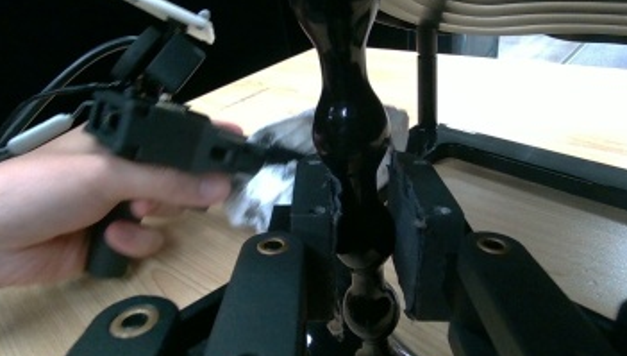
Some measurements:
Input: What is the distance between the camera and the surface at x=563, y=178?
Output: 0.26 m
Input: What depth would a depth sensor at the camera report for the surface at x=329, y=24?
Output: 0.07 m
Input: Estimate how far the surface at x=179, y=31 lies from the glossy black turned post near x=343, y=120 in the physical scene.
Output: 0.17 m
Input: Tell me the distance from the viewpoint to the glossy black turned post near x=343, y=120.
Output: 0.08 m
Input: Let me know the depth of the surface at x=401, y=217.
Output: 0.09 m
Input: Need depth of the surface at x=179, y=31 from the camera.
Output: 0.21 m
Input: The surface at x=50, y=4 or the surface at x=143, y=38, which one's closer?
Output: The surface at x=143, y=38
